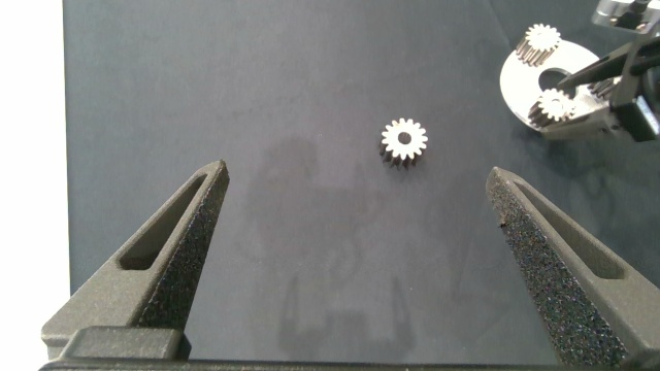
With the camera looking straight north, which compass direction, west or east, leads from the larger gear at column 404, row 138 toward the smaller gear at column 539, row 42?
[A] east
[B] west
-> [A]
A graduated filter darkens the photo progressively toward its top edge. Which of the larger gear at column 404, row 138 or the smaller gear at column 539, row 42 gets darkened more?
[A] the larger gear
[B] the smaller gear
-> [B]
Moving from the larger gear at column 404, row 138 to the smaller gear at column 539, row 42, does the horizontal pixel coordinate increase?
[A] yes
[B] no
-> [A]
